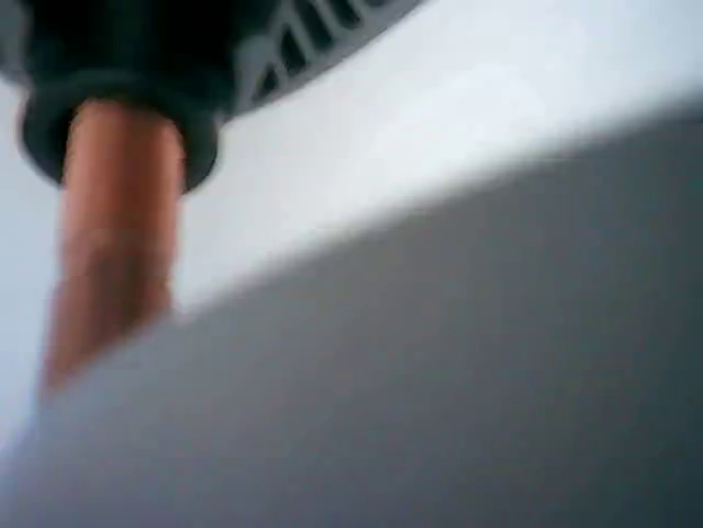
Q: Report the depth value at the spot at (298,102). In inches, please.
A: 11.5 inches
Q: Need depth of the spot at (659,83) from the camera. In inches, please.
A: 10.7 inches
Q: How far away does the spot at (51,241) sit from the point where this was shot? In inches, please.
A: 10.7 inches
Q: How far do you reckon the spot at (344,76) is from the spot at (51,241)? In inches, please.
A: 7.5 inches
Q: I want the one farther from the camera, the spot at (49,266) or the spot at (13,102).
A: The spot at (13,102)
Q: How far is the spot at (339,223) away from the spot at (49,266)? In inches, please.
A: 6.2 inches
Q: Compared with the spot at (344,76), is the spot at (339,223) farther from the camera?
A: No
Q: Find the distance between the spot at (298,102) and the spot at (13,102). In inches, please.
A: 7.3 inches
